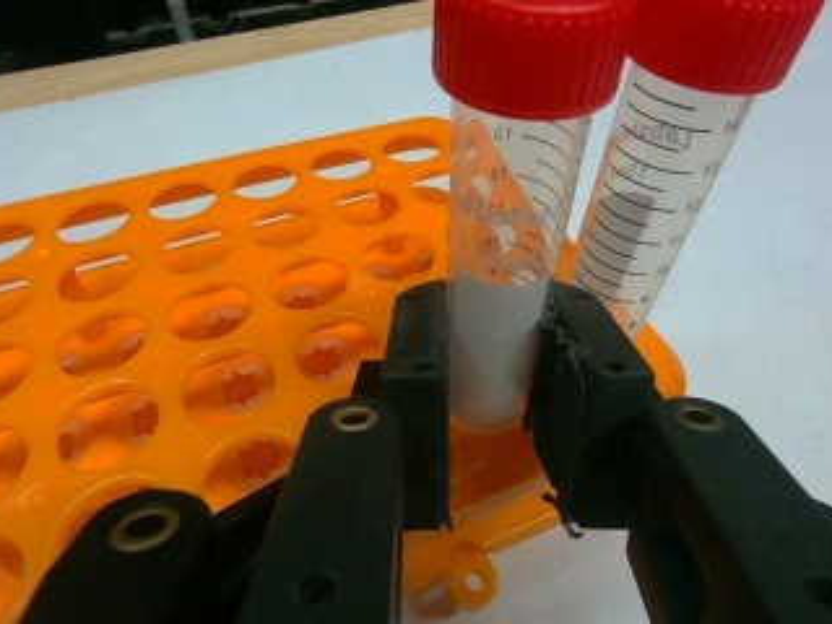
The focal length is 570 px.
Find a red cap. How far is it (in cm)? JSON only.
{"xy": [529, 55], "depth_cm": 4.7}
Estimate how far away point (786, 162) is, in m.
0.258
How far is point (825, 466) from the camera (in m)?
0.155
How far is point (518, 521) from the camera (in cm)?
11.9
